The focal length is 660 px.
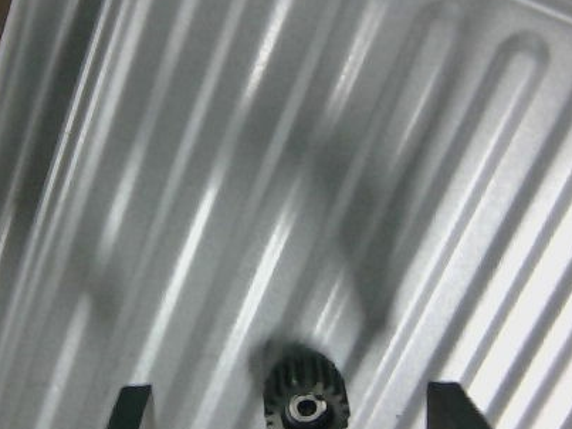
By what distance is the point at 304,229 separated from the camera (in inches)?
6.52

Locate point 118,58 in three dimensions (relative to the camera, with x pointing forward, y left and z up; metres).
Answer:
(0.151, 0.039, 0.036)

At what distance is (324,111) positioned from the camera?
0.514ft

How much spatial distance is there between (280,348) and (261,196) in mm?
42

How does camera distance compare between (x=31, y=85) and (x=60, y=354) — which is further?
(x=60, y=354)

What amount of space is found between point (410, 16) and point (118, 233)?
0.088 meters

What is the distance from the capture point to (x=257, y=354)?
0.577 feet

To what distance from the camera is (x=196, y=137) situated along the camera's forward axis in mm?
157

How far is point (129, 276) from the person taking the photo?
16.8 centimetres

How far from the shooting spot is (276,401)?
16.7cm

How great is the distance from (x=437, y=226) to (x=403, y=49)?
44mm

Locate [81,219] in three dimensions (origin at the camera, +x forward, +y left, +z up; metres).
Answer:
(0.163, 0.051, -0.001)

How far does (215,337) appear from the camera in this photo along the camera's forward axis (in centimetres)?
17.4

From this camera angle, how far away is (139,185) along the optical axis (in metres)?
0.161

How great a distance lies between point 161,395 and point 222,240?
47 mm

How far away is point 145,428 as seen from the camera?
0.456 feet

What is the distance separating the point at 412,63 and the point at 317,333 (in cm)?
7.2

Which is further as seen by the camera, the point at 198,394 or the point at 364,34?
the point at 198,394

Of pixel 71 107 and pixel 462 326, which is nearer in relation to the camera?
pixel 71 107

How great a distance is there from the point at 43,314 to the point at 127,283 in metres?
0.024

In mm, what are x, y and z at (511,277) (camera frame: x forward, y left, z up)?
(171, -56, -16)
